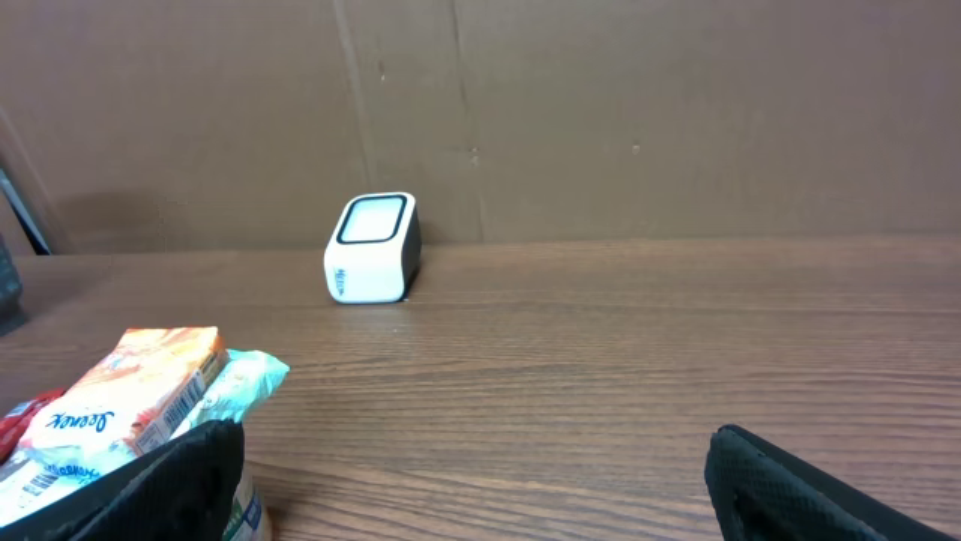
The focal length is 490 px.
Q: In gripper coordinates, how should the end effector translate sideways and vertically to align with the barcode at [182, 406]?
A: 14.0 centimeters left, then 8.3 centimeters down
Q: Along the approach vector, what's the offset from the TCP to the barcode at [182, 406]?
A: 10.8 centimeters
